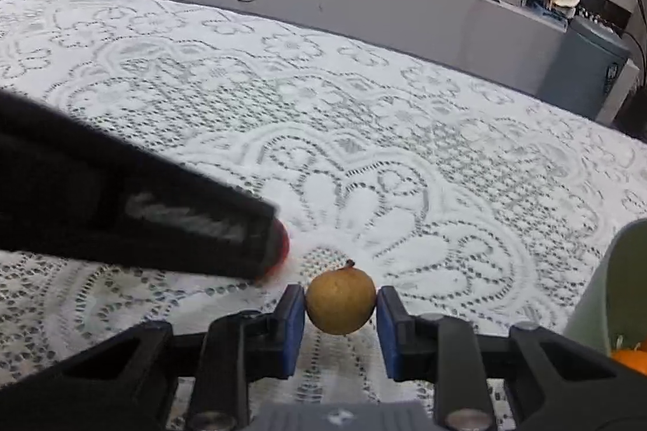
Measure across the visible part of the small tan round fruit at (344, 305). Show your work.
Real span ~ 2.1 cm
Opposite edges: (327, 271), (356, 330)
Span in pixels = sqrt((356 - 327)**2 + (330 - 271)**2) = 66 px
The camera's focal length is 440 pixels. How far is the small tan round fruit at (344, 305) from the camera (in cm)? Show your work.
Distance from the camera = focal length * real span / span in pixels = 440 * 2.1 / 66 = 14.0 cm
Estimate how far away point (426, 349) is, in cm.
9.8
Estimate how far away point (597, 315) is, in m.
0.12
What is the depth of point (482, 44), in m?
1.54
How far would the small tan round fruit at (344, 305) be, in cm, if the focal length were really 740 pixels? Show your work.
Distance from the camera = focal length * real span / span in pixels = 740 * 2.1 / 66 = 23.5 cm
